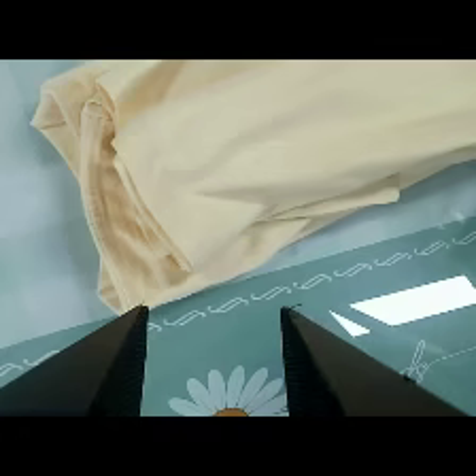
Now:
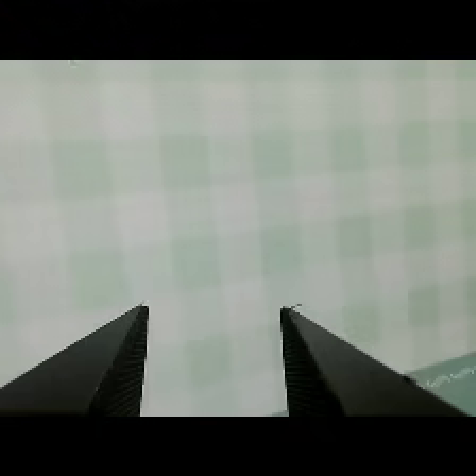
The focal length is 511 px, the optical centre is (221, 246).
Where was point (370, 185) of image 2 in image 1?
out of view
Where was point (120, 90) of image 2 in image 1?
out of view
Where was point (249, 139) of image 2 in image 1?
out of view
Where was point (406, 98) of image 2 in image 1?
out of view
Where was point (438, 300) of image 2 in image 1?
out of view
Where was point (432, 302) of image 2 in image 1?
out of view
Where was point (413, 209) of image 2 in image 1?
out of view
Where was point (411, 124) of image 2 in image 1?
out of view
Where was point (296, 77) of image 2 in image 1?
out of view
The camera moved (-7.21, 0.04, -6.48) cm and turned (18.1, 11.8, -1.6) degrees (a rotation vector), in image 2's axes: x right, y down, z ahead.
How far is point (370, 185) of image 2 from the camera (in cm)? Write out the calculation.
Match in image 1: out of view, so can't triangulate
Estimated depth ≈ 46.4 cm
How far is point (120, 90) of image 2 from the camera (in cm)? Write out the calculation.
Match in image 1: out of view, so can't triangulate
Estimated depth ≈ 36.4 cm
